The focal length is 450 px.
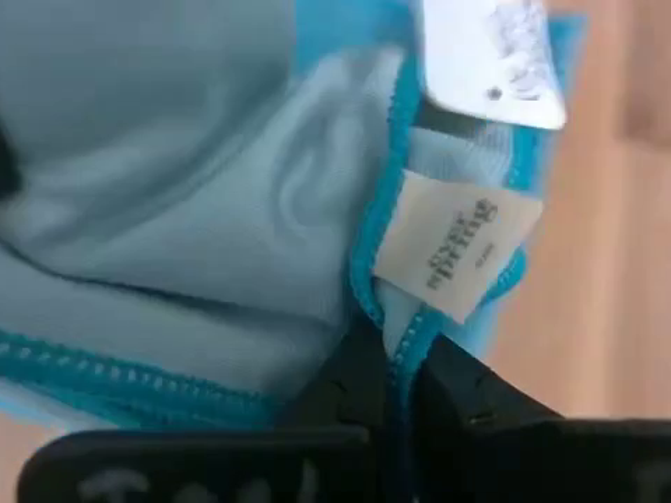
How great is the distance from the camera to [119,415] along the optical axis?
0.321 ft

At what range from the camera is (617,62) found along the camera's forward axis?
0.18 meters

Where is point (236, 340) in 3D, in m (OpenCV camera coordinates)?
(-0.023, 0.021, 0.106)

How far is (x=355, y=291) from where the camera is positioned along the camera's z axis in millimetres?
102

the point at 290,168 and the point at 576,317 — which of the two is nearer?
the point at 290,168

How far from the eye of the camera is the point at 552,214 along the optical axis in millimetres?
166

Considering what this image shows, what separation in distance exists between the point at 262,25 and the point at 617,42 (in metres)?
0.15

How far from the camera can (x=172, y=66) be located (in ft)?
0.36

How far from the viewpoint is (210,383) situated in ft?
0.33

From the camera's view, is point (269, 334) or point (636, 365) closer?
point (269, 334)

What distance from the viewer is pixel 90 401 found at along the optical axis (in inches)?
3.84

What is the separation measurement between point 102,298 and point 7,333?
19mm

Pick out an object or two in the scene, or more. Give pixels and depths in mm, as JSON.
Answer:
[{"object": "tan tag", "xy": [460, 252], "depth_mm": 91}]

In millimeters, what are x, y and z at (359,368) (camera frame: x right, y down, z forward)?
(4, 20, 76)

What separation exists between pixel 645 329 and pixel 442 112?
127 mm

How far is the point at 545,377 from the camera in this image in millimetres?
161

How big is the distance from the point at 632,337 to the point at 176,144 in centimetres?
17.2

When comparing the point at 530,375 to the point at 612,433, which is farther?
the point at 530,375
